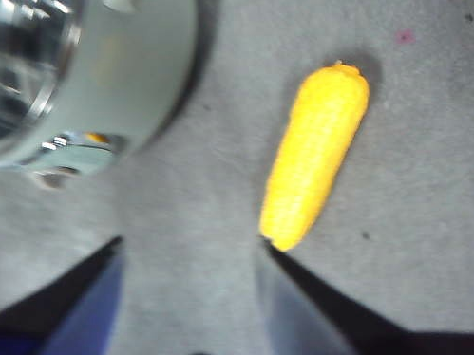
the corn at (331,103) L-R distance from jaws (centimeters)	8.6 right
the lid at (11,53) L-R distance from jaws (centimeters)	17.0 left
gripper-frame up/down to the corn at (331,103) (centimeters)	0.8 up
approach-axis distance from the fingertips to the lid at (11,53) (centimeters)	30.5
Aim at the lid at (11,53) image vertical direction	up
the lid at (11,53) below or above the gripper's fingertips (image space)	above
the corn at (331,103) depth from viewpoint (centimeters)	27.5
